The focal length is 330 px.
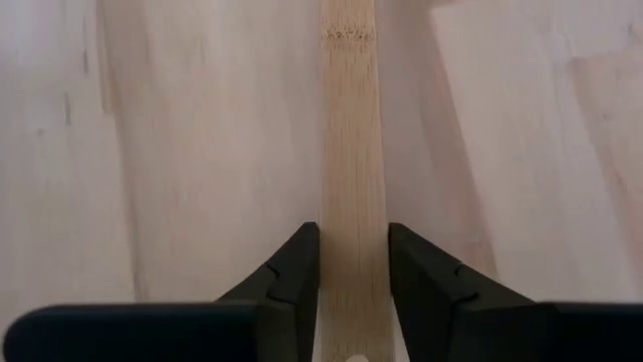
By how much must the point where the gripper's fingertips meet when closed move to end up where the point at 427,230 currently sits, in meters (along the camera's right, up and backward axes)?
(0.029, 0.001, -0.015)

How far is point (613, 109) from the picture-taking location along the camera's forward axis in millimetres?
125

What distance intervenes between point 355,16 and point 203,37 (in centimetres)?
6.7

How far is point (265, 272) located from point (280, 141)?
71 millimetres

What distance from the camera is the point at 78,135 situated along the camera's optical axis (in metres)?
0.139

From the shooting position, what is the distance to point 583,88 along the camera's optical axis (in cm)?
12.7

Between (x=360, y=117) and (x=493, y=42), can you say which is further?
(x=493, y=42)

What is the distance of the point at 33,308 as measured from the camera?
0.131m

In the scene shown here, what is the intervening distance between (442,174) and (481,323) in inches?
3.27

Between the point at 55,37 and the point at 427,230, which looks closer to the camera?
the point at 427,230

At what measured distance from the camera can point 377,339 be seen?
9.1 centimetres

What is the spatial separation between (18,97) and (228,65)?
0.096m

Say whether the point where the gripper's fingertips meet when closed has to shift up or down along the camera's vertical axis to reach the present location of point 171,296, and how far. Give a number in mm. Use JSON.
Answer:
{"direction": "down", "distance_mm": 25}

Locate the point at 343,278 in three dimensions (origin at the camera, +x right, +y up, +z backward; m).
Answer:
(0.006, -0.028, -0.096)

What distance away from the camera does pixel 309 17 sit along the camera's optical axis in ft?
0.453

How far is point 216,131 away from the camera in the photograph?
5.31 inches

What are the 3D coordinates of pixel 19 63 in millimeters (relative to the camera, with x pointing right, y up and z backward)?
(-137, 54, -145)

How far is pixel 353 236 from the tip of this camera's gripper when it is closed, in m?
0.011

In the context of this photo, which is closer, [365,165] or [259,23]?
[365,165]

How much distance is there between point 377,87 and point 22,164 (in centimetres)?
15.3

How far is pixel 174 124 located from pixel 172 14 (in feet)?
0.165

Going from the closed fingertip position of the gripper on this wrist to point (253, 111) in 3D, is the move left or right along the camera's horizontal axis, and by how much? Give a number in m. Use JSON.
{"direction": "left", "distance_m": 0.039}

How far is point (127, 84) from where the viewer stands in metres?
0.140

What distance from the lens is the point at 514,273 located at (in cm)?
12.0

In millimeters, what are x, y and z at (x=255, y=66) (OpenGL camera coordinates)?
(-29, 49, -137)
